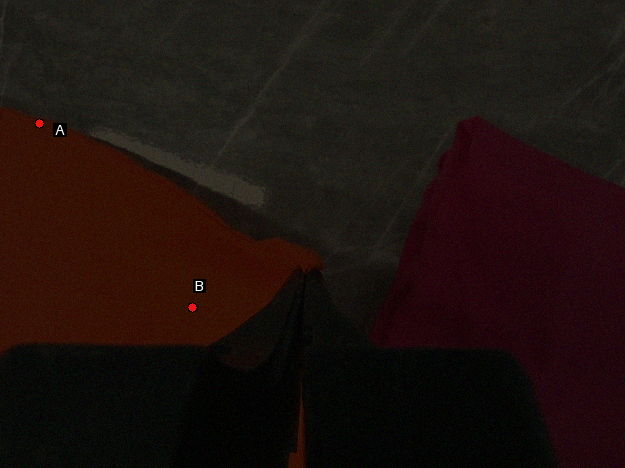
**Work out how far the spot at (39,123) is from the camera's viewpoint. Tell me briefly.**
250 mm.

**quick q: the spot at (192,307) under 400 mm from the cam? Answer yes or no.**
Yes.

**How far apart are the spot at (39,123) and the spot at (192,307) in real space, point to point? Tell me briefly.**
They're about 160 mm apart.

